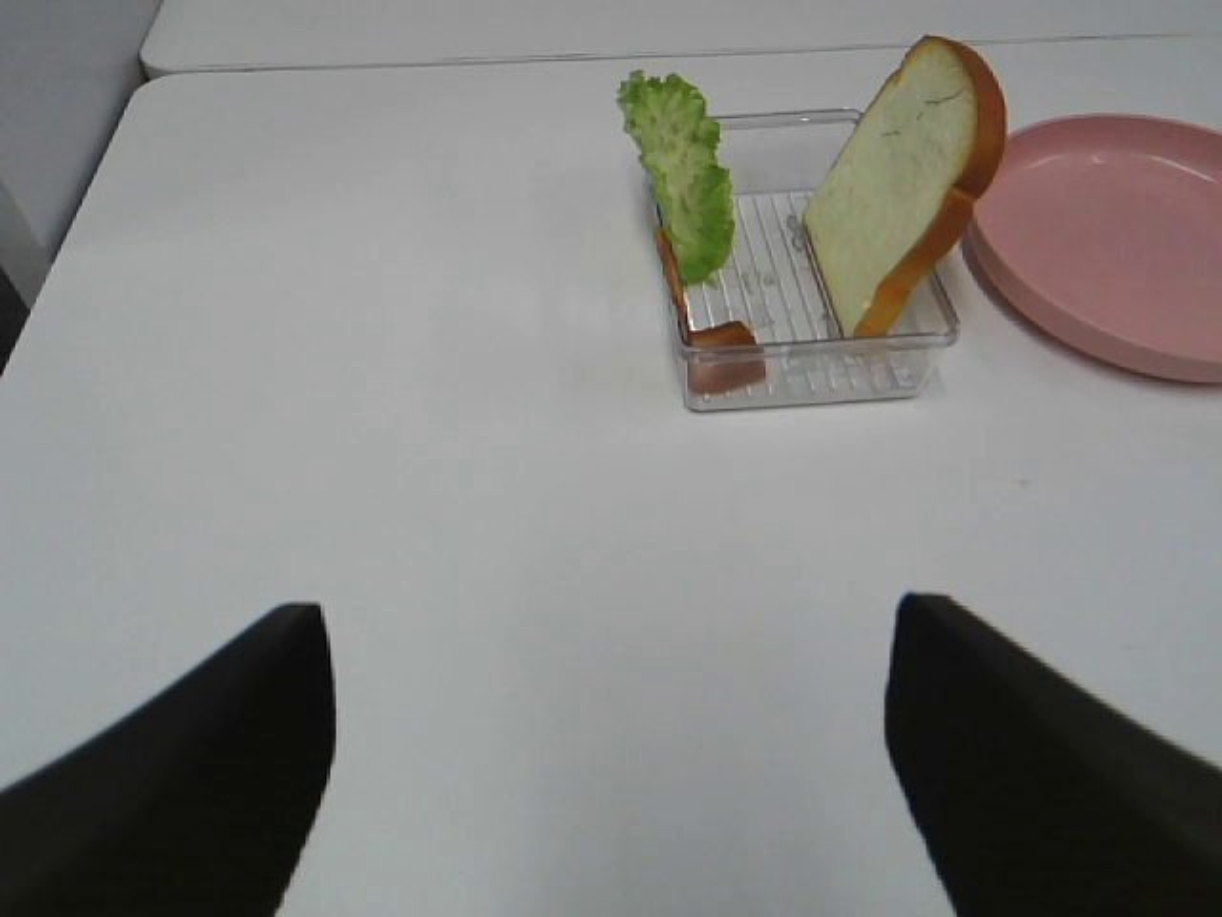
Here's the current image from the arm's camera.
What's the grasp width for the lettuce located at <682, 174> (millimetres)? 39 millimetres.
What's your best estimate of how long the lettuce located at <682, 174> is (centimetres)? 10.9 centimetres.
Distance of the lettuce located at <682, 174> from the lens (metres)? 0.508 metres.
